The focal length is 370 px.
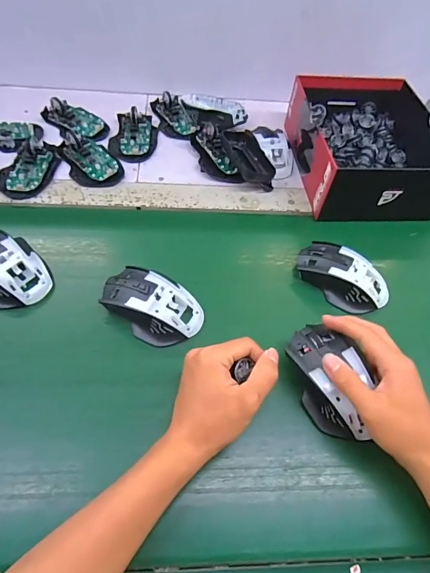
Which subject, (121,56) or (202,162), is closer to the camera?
(202,162)

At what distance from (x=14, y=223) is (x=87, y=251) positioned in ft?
0.350

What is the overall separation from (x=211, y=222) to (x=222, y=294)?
10.3 centimetres

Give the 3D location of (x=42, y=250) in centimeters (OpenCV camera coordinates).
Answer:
(-21.3, -4.4, 46.1)

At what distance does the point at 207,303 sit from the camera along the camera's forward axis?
49.5 cm

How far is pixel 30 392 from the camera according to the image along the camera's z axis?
37.2 cm

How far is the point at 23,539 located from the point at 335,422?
0.280 m

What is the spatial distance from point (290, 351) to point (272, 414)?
6.5cm

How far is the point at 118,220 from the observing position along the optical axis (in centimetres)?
50.7

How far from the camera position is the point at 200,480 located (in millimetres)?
331

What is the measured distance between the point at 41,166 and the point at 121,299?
28.4cm

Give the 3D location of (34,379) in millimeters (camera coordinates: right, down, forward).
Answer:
(-183, 95, 378)

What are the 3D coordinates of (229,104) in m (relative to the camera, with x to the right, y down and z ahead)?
(0.024, -0.315, 0.644)

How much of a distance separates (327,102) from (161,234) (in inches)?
15.02

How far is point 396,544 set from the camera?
0.323 meters

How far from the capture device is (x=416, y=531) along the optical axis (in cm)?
32.4

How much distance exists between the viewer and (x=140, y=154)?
1.910 feet

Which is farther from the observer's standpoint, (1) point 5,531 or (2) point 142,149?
(2) point 142,149

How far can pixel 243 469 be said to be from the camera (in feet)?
1.120

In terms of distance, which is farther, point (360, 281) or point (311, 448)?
point (360, 281)

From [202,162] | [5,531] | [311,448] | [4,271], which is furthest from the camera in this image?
[202,162]

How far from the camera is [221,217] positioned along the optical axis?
0.525 m

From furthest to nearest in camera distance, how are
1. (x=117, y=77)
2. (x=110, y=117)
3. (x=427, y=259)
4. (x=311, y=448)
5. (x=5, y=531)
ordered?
(x=117, y=77) > (x=427, y=259) > (x=110, y=117) > (x=311, y=448) > (x=5, y=531)
